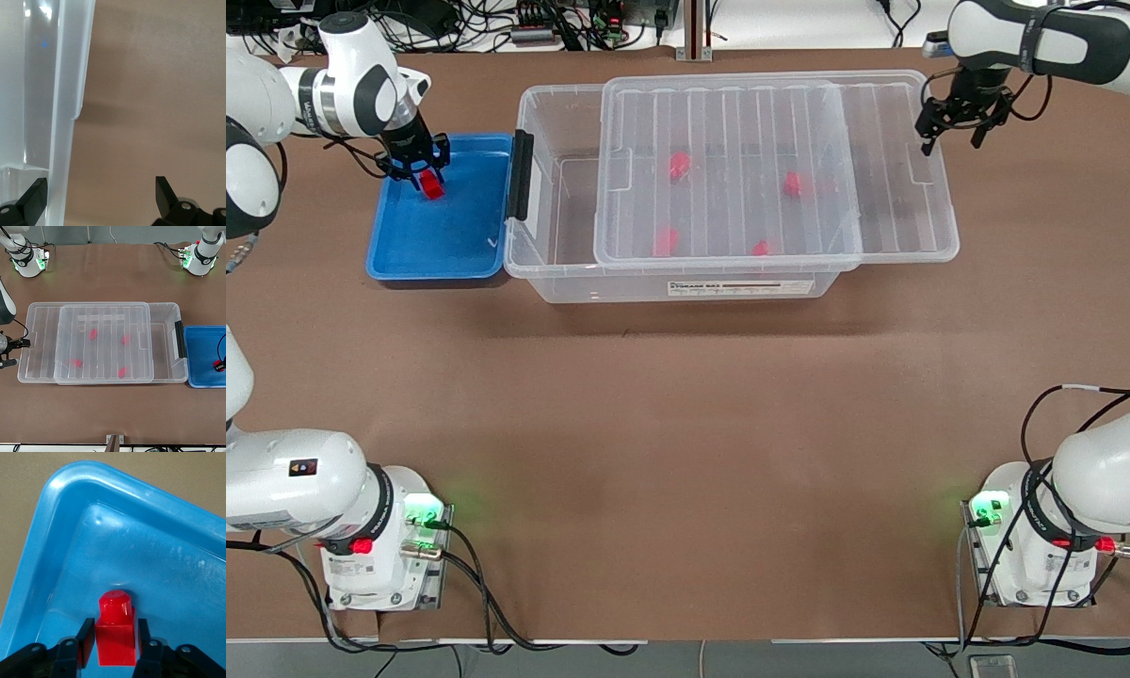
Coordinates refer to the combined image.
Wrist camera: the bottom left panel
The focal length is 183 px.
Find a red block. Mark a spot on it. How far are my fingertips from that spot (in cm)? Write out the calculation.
Where the fingertips would meet: pixel (115, 635), depth ~ 16.4 cm
Red block: pixel (115, 629), depth ~ 14.0 cm
Forward = object depth - fingertip depth = 14.0 - 16.4 = -2.4 cm
Right of the fingertips ~ 0.1 cm
Down from the fingertips ~ -1.4 cm
Straight-line distance = sqrt(forward**2 + right**2 + down**2) = sqrt((-2.4)**2 + 0.1**2 + (-1.4)**2) = 2.8 cm
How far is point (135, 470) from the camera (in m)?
0.142
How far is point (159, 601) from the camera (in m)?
0.163
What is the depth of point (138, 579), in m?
0.161
